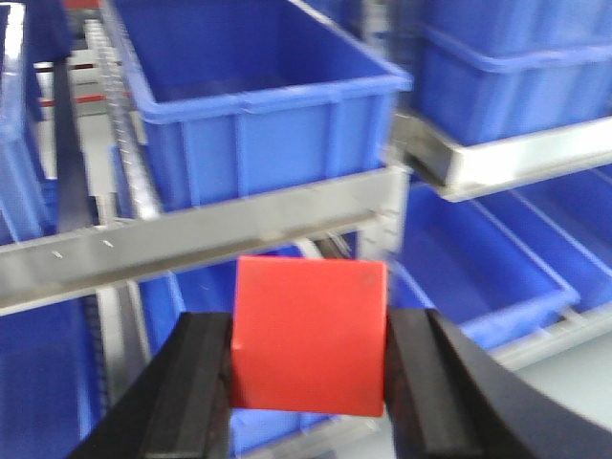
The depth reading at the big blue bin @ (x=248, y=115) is sixty centimetres.
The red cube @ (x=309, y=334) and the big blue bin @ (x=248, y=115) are fifty-two centimetres apart.
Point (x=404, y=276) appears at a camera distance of one hundred fourteen centimetres.
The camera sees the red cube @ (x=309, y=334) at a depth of eleven centimetres.
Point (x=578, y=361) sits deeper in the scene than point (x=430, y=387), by one hundred thirty-seven centimetres.
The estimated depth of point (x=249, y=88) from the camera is one hundred one centimetres.
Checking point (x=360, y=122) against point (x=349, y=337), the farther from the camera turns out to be point (x=360, y=122).
